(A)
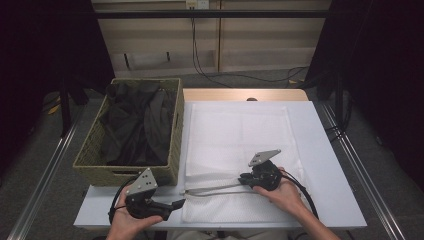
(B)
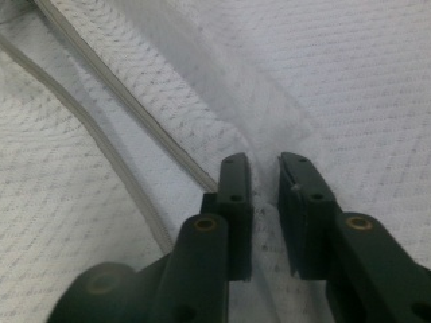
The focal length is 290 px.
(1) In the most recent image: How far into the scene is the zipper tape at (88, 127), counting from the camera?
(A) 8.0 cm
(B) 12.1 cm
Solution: B
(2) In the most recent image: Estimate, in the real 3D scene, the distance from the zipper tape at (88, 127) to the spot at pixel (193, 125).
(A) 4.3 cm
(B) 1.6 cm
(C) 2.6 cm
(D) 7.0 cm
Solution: A
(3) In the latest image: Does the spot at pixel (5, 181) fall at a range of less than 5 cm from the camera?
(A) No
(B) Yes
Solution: A
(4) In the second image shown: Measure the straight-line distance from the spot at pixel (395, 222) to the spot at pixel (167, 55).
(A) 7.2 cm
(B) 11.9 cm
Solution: B
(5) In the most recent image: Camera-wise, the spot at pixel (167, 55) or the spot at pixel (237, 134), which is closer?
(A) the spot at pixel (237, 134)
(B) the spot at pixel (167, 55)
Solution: A
